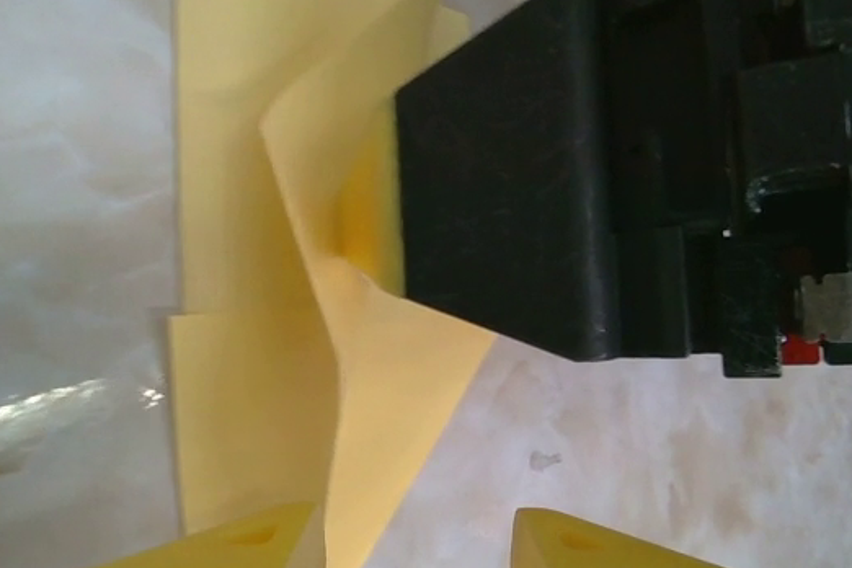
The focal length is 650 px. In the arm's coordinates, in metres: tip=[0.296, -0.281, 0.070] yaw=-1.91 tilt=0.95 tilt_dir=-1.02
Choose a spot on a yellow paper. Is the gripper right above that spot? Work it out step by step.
Yellow paper: pixel (319, 386)
Going straight down, the gripper lands at: (243, 508)
Error right in the image ≈ 0.017 m
Error up in the image ≈ 0.027 m
Image right, in the arm's axes = (cos(yaw), sin(yaw)) = (cos(-1.91), sin(-1.91)) = (-0.333, -0.943)
Image up, in the arm's axes = (-sin(yaw), cos(yaw)) = (0.943, -0.333)
Move = error right × image right + error up × image up = 0.017 × (-0.333, -0.943) + 0.027 × (0.943, -0.333) = (0.020, -0.025) m
Target = tip + move = (0.296, -0.281) + (0.020, -0.025) = (0.316, -0.306) m
Distance to move = √(0.020² + (-0.025)²) = 0.032 m
Lined up (within 0.02 m)? 0.032 ≥ 0.02, so no
